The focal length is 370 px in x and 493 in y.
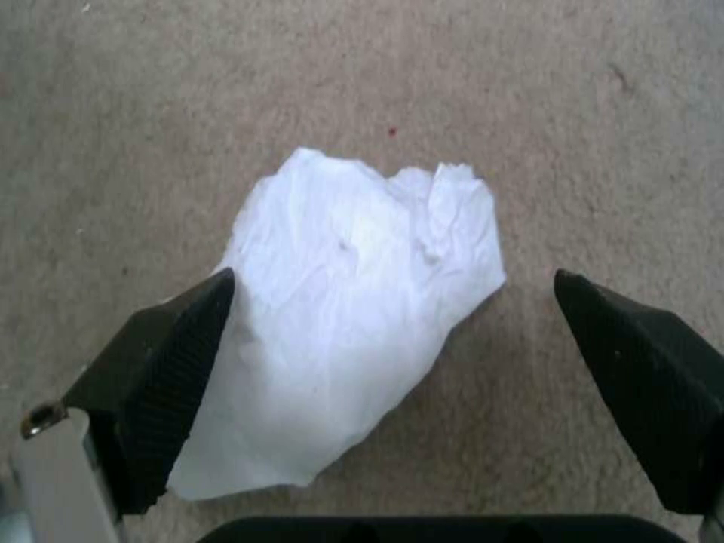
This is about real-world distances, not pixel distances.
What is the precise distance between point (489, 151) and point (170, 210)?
0.435ft

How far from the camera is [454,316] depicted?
12.6cm

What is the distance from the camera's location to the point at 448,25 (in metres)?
0.180

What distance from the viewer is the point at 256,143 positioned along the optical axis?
15.4 cm

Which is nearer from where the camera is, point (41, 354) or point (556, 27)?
point (41, 354)

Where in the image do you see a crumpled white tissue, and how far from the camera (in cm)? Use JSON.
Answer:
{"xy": [347, 318], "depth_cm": 11.3}

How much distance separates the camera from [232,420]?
110mm

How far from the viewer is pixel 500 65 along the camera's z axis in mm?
173

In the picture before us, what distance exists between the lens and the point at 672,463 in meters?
0.076

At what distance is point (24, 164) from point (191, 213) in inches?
2.77

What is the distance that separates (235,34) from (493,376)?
0.160 metres

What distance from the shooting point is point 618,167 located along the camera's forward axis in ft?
0.520

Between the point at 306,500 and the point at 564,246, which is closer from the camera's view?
the point at 306,500

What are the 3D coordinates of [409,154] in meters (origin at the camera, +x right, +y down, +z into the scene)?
(0.020, -0.037, 0.156)

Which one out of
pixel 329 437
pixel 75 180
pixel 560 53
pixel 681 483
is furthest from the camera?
pixel 560 53

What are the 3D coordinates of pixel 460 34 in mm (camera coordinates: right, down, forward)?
(48, -87, 179)

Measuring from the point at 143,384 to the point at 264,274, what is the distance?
0.163ft

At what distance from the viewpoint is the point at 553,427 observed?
126 millimetres
